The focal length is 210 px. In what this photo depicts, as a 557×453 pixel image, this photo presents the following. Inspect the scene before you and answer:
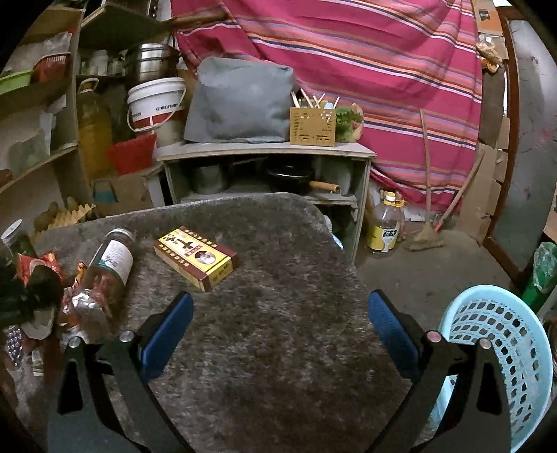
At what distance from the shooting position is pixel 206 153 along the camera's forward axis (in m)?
0.682

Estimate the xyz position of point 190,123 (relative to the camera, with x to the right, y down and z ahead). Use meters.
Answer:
(-0.393, -0.465, 0.815)

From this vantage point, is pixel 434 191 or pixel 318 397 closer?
pixel 318 397

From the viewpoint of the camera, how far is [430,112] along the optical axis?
887 millimetres

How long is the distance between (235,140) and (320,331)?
747 millimetres

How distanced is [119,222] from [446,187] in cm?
162.5

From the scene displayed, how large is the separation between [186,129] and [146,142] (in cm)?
23.3

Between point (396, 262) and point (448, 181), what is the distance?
28.04 inches

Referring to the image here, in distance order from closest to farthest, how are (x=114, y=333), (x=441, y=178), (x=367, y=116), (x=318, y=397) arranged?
(x=318, y=397)
(x=114, y=333)
(x=367, y=116)
(x=441, y=178)

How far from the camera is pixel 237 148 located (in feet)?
2.220

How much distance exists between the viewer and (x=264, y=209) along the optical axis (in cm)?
38.1

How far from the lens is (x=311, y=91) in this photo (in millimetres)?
876

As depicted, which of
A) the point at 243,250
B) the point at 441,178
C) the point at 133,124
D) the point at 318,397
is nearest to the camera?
the point at 318,397

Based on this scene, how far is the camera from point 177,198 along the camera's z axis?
2.576ft

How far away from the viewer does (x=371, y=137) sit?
0.995 metres

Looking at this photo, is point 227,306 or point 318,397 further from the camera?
point 227,306

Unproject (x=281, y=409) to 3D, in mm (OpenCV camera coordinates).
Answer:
(2, 136, 118)

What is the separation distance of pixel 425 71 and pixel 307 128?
89.3 cm

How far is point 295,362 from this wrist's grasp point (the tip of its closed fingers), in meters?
0.081

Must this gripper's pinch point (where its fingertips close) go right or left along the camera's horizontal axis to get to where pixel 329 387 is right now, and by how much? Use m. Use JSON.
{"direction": "right", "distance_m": 0.039}

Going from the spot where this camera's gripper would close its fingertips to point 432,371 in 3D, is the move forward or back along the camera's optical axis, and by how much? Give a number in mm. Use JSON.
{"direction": "back", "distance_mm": 85}

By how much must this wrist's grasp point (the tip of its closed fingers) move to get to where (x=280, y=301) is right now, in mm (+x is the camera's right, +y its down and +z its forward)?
(0, 38, 84)

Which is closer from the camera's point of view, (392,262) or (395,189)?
(392,262)

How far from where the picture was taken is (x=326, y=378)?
0.458 feet

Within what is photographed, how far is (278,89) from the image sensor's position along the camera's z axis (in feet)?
2.065

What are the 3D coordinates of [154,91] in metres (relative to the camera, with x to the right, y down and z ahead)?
(-0.543, -0.595, 0.668)

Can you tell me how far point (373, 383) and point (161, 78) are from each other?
1168mm
